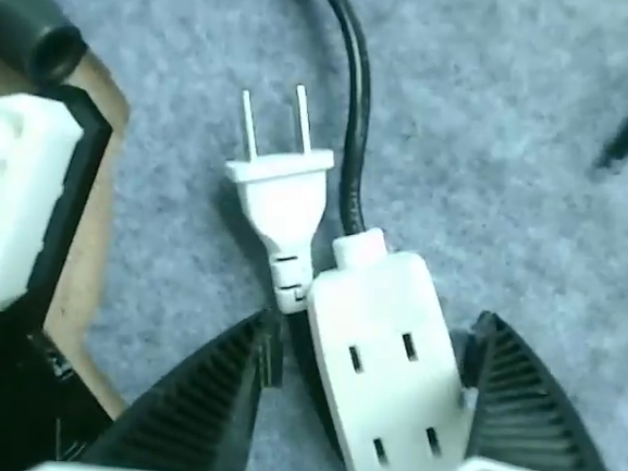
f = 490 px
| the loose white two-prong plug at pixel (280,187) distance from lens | 11.3 centimeters |
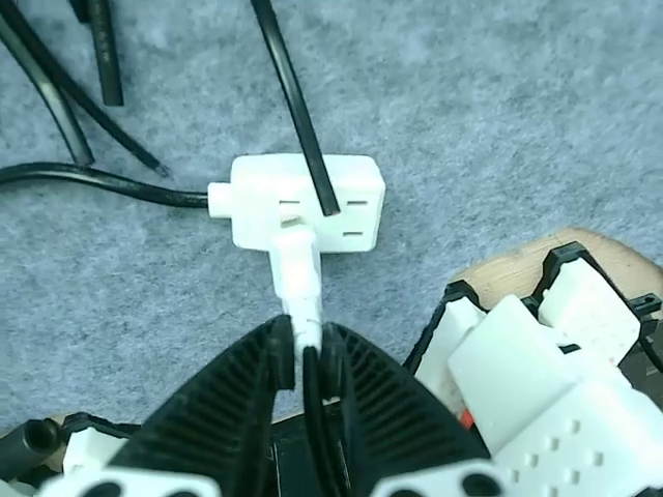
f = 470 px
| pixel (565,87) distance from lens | 16.4 centimeters |
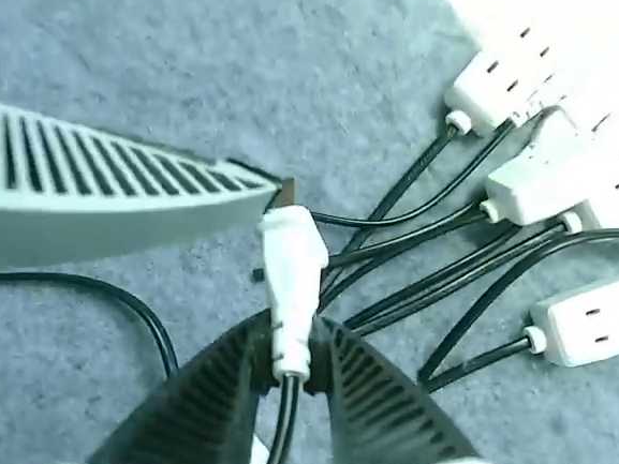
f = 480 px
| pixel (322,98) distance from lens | 22.1 centimeters |
